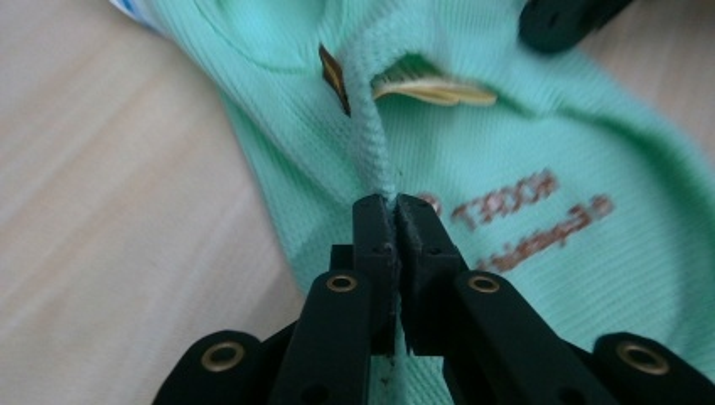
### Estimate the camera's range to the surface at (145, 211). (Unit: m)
0.124 meters.

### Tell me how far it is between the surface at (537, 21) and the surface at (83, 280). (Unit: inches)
6.9 inches.

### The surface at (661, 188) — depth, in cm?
11.9 centimeters.

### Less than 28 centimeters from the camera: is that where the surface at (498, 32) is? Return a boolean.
True

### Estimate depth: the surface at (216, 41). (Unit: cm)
12.2 centimeters.

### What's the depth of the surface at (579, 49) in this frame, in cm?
14.3 centimeters.

